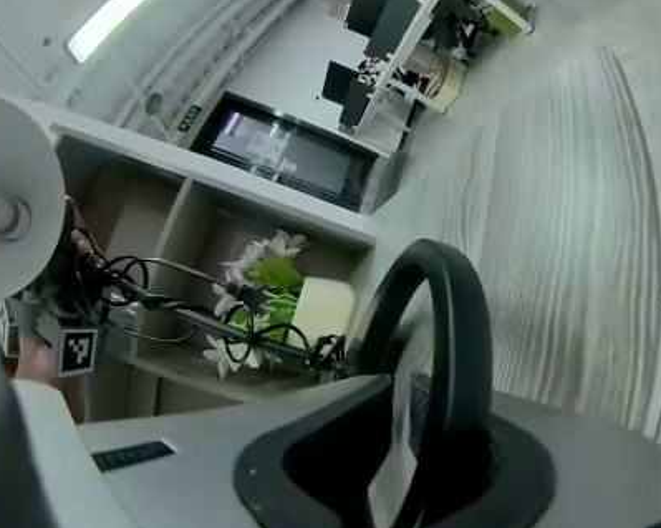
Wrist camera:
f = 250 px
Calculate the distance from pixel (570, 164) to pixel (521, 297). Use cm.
~6.7 cm
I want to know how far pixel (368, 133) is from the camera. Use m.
~3.368 m
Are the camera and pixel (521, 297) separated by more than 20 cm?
No
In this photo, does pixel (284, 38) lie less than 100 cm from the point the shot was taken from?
No
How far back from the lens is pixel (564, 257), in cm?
~7.0 cm
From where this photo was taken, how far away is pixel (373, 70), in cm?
~227.4 cm
